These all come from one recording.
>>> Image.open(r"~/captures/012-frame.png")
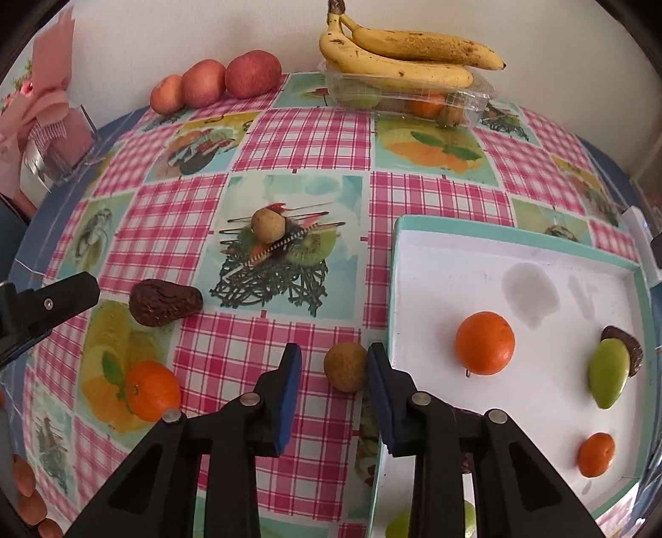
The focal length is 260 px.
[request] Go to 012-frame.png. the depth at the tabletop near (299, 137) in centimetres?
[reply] About 22.4 centimetres.
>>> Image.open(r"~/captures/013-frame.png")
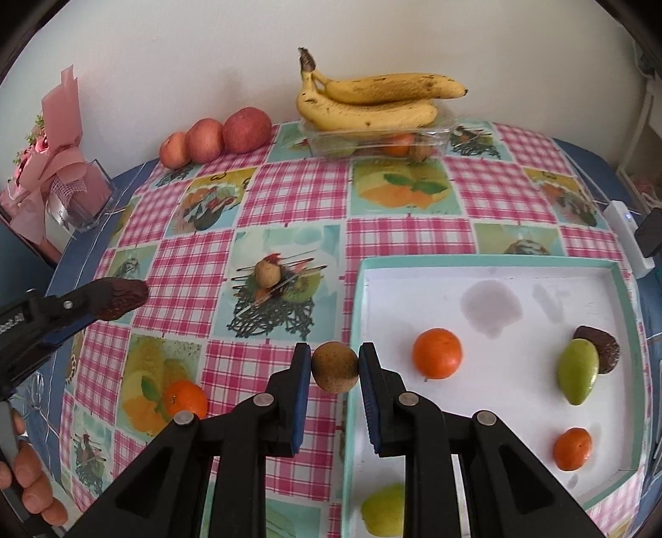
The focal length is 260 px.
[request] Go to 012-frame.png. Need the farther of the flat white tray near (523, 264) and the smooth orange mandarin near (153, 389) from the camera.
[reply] The flat white tray lies farther out.
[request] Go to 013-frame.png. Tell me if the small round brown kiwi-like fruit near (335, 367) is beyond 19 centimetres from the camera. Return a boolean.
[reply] False
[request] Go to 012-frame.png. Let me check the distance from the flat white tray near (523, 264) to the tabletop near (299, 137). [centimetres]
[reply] Roughly 22.3 centimetres in a straight line.
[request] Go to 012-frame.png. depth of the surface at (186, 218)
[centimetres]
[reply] Close to 19.5 centimetres.
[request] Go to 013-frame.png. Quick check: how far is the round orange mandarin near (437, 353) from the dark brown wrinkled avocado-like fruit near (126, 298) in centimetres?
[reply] That's roughly 21.3 centimetres.
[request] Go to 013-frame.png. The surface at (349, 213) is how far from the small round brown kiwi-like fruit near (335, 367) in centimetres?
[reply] approx 16.9 centimetres
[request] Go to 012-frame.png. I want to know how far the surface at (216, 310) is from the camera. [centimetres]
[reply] 15.9 centimetres, roughly.
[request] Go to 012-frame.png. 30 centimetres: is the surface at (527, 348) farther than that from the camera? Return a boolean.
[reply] False
